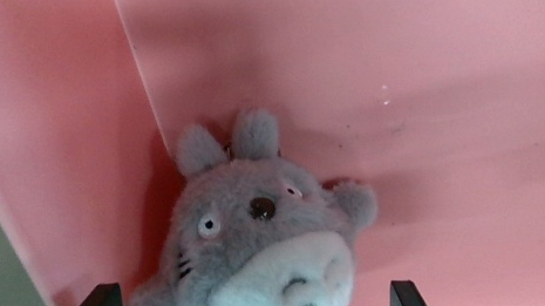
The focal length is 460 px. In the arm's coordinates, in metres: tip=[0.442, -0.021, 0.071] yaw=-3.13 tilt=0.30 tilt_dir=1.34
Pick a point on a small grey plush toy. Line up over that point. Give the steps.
Small grey plush toy: pixel (253, 280)
Going straight down, the gripper lands at: (257, 282)
Gap right in the image: about -0.002 m
Gap up in the image: about 0.000 m
Image right, in the arm's axes = (cos(yaw), sin(yaw)) = (cos(-3.13), sin(-3.13)) = (-1.000, -0.012)
Image up, in the arm's axes = (-sin(yaw), cos(yaw)) = (0.012, -1.000)
Move = gap right * image right + gap up * image up = -0.002 * (-1.000, -0.012) + 0.000 * (0.012, -1.000) = (0.002, 0.000) m
Goal = tip + move = (0.442, -0.021) + (0.002, 0.000) = (0.444, -0.021) m
Length of the move = sqrt(0.002^2 + 0.000^2) = 0.002 m
Already lined up (within 0.02 m)? 0.002 < 0.02, so yes
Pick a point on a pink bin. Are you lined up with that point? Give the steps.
Pink bin: pixel (436, 6)
Going straight down, the gripper lands at: (257, 282)
Gap right in the image: about 0.070 m
Gap up in the image: about 0.089 m
Image right, in the arm's axes = (cos(yaw), sin(yaw)) = (cos(-3.13), sin(-3.13)) = (-1.000, -0.012)
Image up, in the arm's axes = (-sin(yaw), cos(yaw)) = (0.012, -1.000)
Move = gap right * image right + gap up * image up = 0.070 * (-1.000, -0.012) + 0.089 * (0.012, -1.000) = (-0.069, -0.090) m
Goal = tip + move = (0.442, -0.021) + (-0.069, -0.090) = (0.373, -0.111) m
Length of the move = sqrt((-0.069)^2 + (-0.090)^2) = 0.113 m
Lined up (within 0.02 m)? 0.113 >= 0.02, so no
